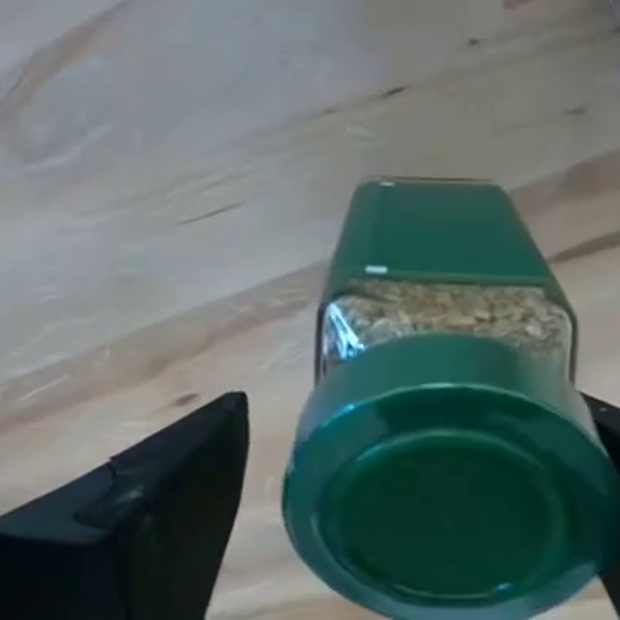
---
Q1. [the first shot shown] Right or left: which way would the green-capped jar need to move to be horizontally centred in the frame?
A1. left

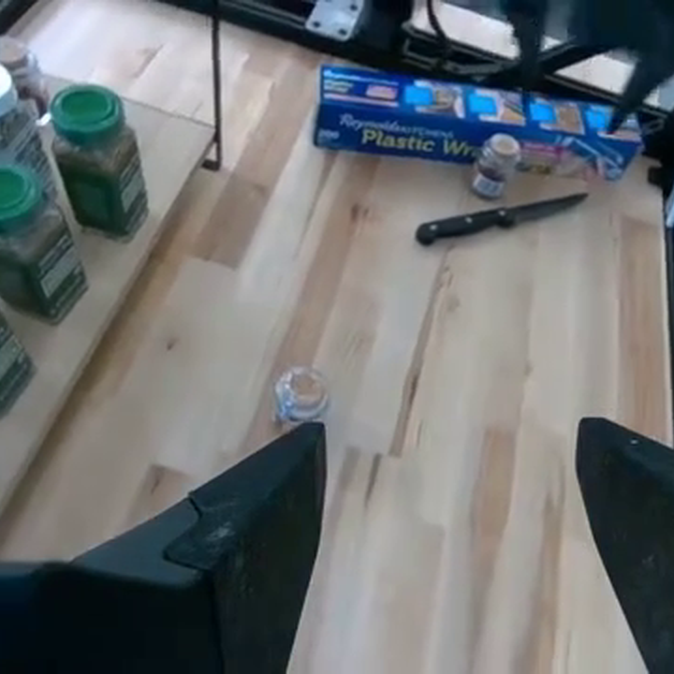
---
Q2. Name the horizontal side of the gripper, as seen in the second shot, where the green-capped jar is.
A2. left

